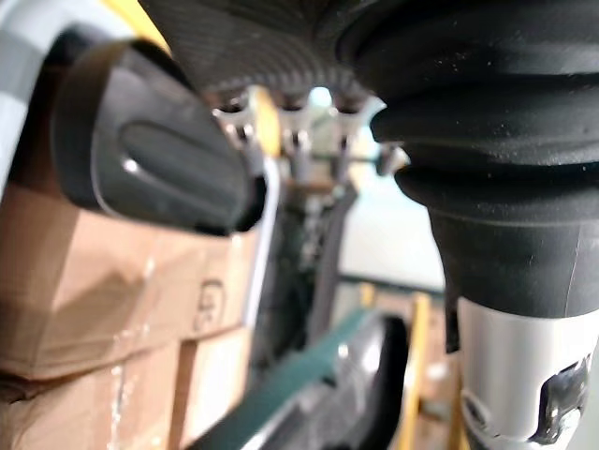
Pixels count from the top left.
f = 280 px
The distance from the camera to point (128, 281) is 24.8 centimeters.
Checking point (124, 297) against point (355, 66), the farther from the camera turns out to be point (124, 297).
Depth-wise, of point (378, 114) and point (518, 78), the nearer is point (518, 78).
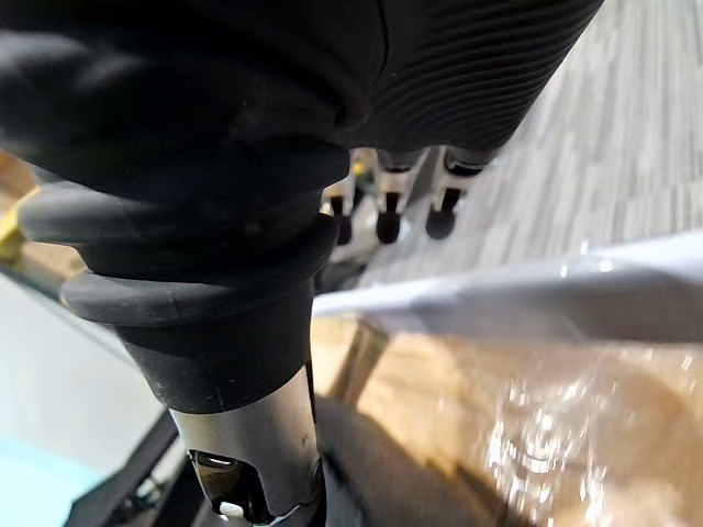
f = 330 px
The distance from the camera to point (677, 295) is 7.5 centimeters.
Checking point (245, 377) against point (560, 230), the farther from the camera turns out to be point (560, 230).
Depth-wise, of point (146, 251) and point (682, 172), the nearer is point (146, 251).
